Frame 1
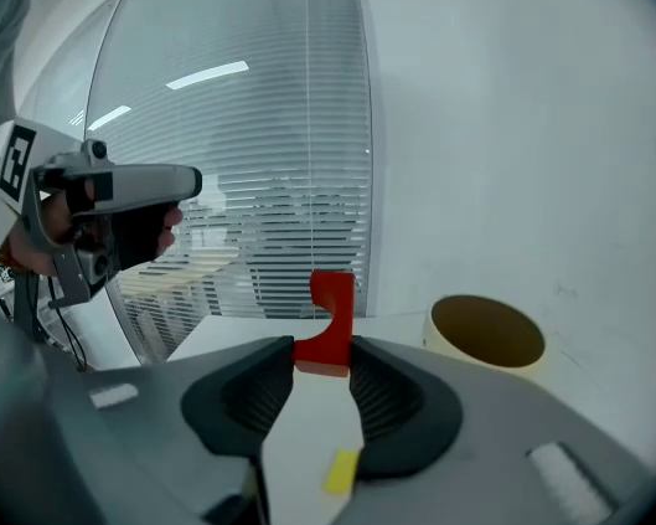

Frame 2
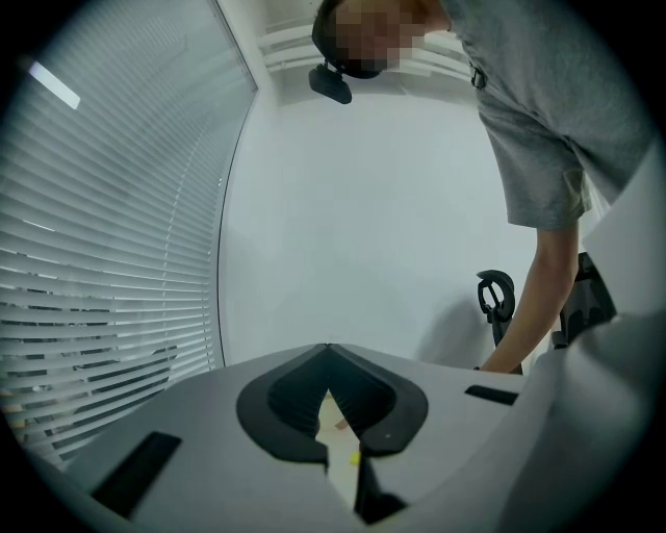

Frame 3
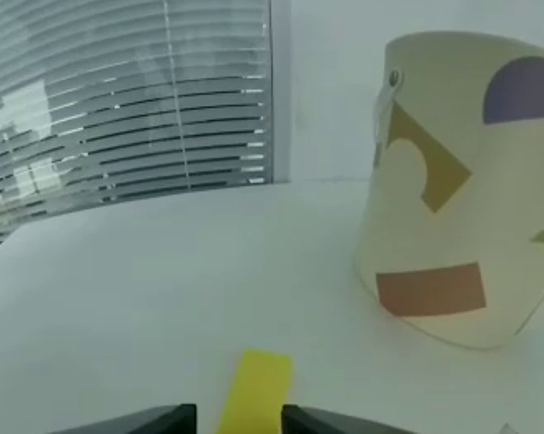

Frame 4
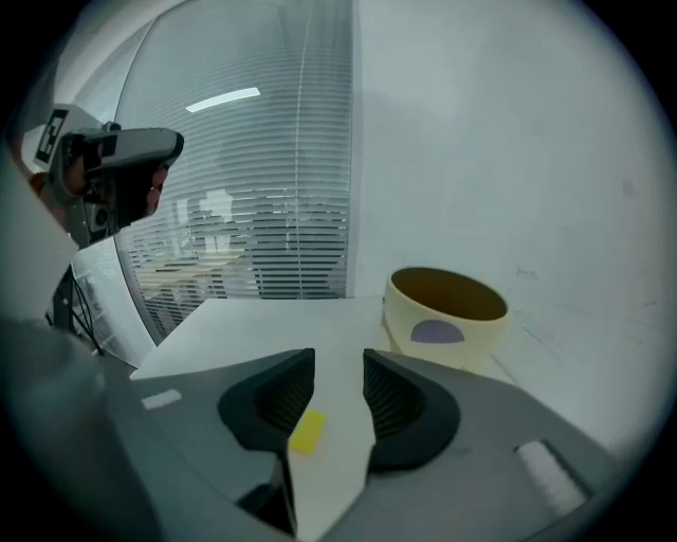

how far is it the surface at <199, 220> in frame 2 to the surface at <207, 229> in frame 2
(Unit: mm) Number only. 42
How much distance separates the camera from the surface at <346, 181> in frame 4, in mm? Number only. 444
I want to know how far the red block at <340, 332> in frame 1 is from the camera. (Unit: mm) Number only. 110
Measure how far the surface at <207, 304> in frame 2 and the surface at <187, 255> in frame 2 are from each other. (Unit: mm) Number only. 155
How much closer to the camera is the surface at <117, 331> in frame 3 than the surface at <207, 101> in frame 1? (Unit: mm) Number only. 214
